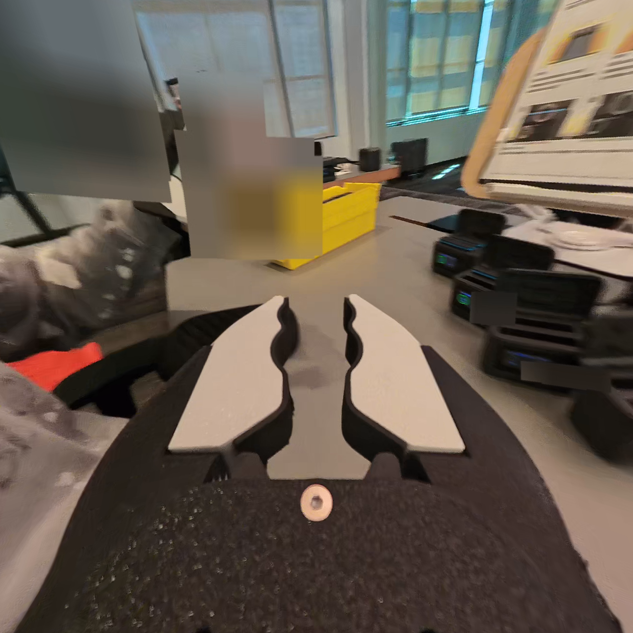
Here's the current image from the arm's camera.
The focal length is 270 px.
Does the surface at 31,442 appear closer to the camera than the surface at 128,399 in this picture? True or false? true
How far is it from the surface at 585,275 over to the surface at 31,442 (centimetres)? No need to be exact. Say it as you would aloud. forty-six centimetres
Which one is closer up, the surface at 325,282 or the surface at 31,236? the surface at 325,282
